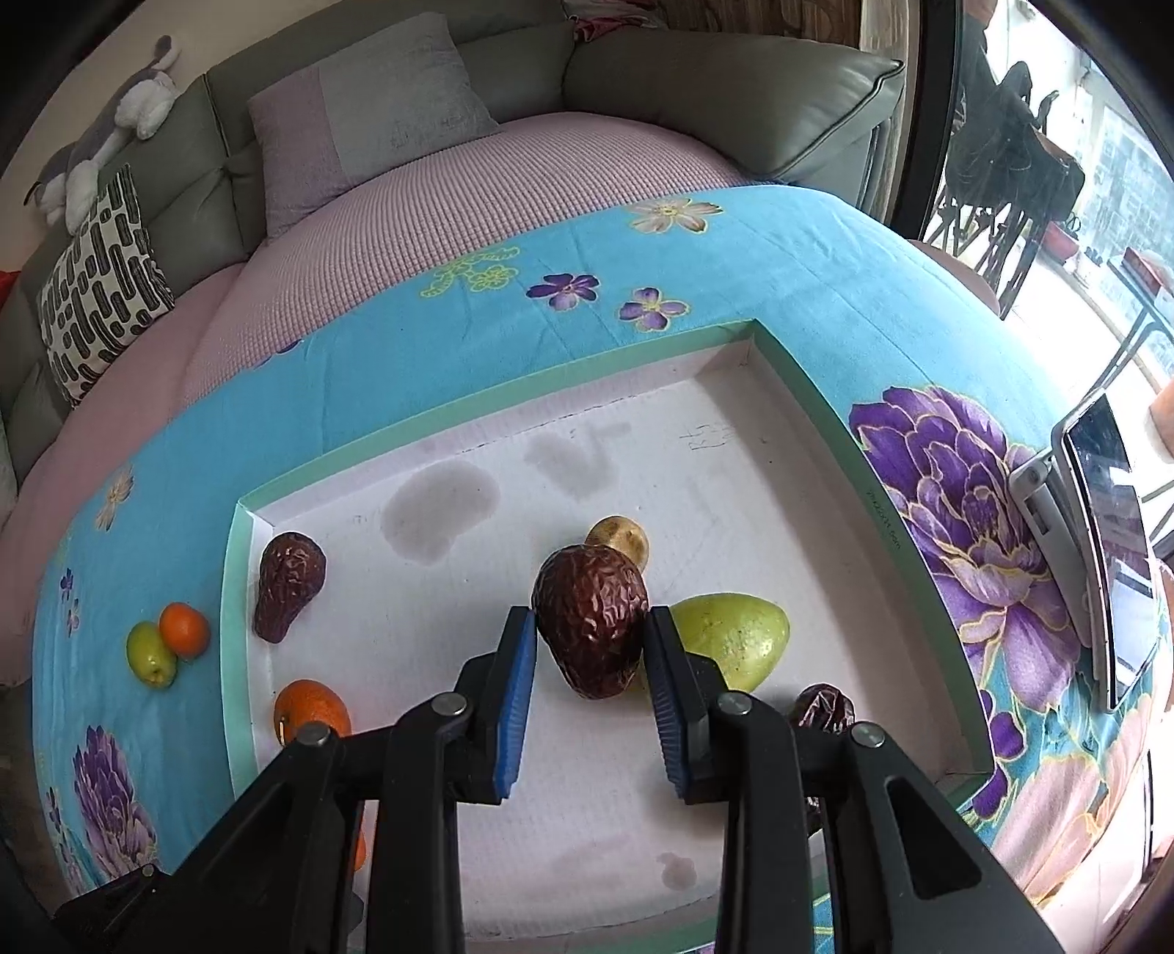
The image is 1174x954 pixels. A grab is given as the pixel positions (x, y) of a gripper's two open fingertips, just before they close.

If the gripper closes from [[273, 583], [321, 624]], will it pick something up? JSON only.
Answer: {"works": true}

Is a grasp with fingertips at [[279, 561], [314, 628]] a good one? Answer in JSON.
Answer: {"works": true}

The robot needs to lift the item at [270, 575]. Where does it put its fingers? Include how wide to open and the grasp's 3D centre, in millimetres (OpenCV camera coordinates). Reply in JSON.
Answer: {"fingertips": [[295, 529], [349, 607]], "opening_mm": 65, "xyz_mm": [-132, 30, 194]}

